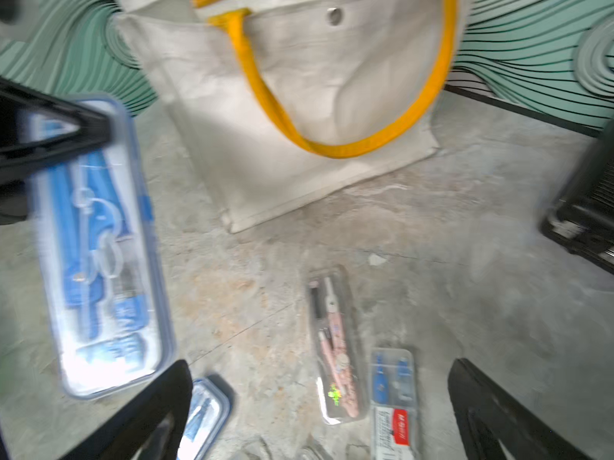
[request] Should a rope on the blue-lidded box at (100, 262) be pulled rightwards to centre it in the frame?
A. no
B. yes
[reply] B. yes
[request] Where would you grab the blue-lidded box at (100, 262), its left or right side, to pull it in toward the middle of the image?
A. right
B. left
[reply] A. right
